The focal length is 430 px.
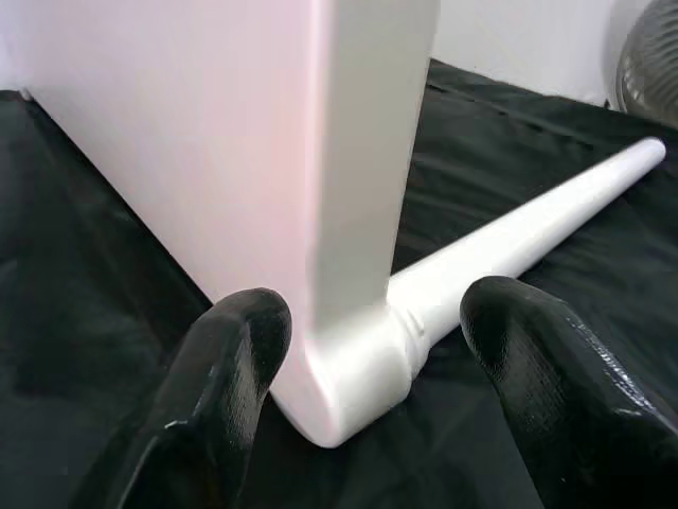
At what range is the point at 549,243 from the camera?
9.42 inches

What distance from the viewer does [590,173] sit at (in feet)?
0.981

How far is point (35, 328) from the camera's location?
19.7 centimetres

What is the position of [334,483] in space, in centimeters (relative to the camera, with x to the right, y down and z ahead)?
(-0.3, 8.2, 15.2)

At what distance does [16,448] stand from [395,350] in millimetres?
143

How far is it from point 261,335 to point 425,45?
0.077m

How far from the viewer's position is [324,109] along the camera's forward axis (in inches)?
3.75

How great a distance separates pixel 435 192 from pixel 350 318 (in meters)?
0.197

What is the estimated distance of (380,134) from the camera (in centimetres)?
10.8

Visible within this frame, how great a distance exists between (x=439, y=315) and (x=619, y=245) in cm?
16.9

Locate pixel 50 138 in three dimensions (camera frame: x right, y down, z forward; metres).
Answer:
(-0.239, -0.094, 0.345)

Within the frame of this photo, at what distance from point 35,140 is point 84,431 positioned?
0.282 metres

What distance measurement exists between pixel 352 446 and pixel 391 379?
37mm

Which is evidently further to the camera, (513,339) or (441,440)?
(441,440)

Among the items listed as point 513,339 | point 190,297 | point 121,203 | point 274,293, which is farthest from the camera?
point 121,203

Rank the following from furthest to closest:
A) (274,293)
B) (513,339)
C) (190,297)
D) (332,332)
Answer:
(190,297) → (332,332) → (274,293) → (513,339)

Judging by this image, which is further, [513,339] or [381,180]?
[381,180]

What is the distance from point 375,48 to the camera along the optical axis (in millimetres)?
94

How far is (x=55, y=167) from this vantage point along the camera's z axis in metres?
0.310

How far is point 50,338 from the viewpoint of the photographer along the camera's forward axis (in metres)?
0.193

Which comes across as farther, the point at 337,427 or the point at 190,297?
the point at 190,297

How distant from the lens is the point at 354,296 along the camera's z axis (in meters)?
0.135

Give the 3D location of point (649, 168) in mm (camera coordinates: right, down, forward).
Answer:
(250, -70, 347)
